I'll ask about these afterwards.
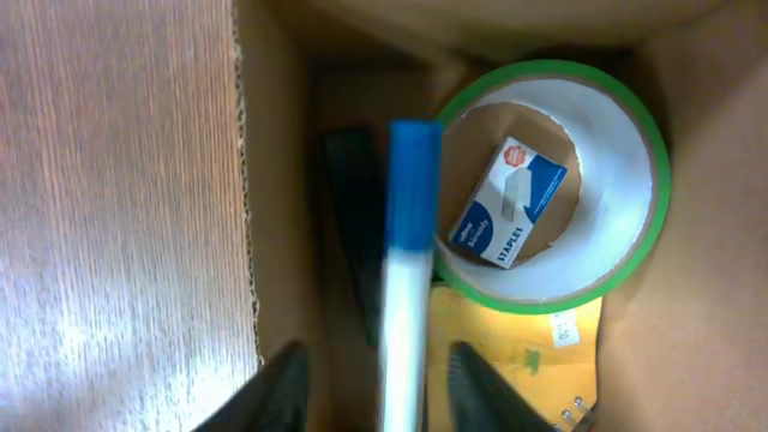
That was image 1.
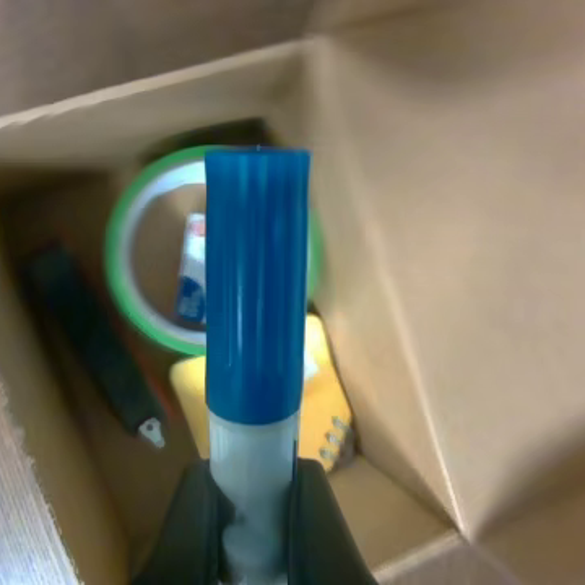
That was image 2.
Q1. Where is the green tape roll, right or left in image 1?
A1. right

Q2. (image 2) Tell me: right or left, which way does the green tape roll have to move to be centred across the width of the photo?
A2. right

